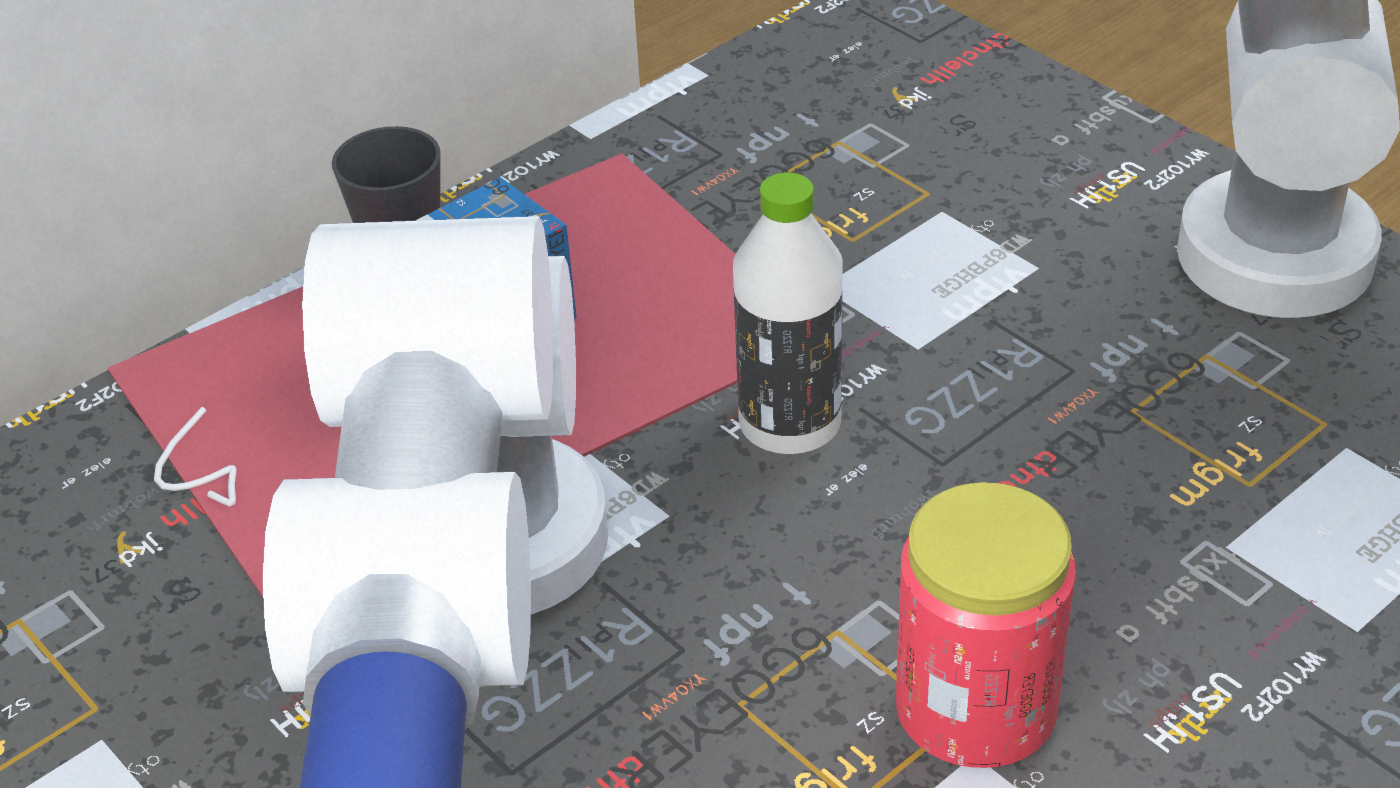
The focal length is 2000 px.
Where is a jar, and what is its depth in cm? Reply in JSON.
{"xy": [983, 624], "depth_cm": 96.3}
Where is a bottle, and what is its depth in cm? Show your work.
Location: (788, 323)
Endpoints: (735, 313), (841, 313)
Apparent size = 841 - 735 = 106 px
Real size ≈ 6.2 cm
Depth = focal length × real size / apparent size = 2000 × 6.2 / 106 = 117.0 cm
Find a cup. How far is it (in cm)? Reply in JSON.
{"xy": [388, 168], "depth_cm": 136.6}
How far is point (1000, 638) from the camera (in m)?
0.966
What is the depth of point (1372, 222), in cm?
130.9
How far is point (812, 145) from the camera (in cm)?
145.8
